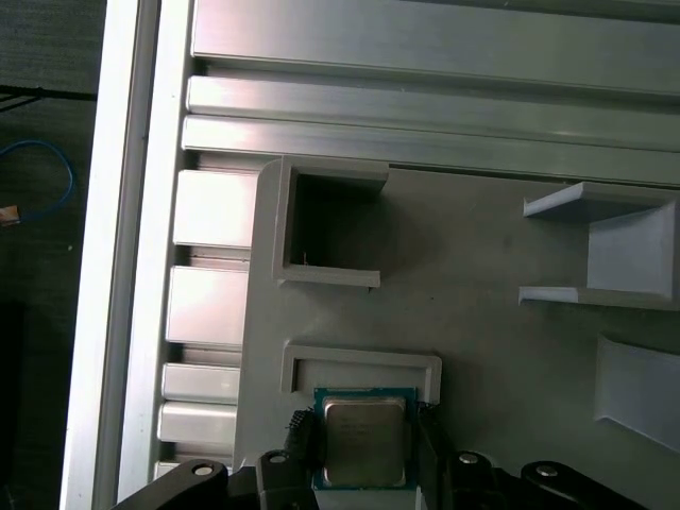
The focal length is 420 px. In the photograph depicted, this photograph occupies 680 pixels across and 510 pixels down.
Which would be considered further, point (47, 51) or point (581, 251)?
point (47, 51)

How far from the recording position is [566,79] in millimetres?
178

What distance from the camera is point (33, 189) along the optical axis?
3.380 ft

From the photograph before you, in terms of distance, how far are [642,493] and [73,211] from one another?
1.180 m

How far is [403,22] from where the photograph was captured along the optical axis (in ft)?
0.583

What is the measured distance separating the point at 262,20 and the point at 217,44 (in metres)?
0.022

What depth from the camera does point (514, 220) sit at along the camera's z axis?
169mm

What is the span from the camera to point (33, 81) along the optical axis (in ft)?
3.437

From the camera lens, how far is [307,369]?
0.156 meters

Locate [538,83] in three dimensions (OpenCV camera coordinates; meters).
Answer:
(0.084, -0.076, 0.178)

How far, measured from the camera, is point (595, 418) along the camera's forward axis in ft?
0.545

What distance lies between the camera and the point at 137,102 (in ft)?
0.575

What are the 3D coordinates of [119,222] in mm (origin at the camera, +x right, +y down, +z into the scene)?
(-91, -16, 172)

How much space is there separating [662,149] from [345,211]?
140 mm

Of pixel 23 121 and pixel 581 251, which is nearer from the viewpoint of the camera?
pixel 581 251

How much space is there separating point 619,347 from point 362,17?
0.169m

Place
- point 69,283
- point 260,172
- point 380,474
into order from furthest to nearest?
point 69,283
point 260,172
point 380,474

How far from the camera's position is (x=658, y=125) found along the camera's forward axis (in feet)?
0.588

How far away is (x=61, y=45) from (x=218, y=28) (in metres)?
1.184

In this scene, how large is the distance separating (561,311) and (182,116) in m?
0.176

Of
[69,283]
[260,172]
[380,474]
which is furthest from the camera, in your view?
[69,283]

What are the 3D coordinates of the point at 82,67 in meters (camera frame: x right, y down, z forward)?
(-0.653, -0.488, 1.051)
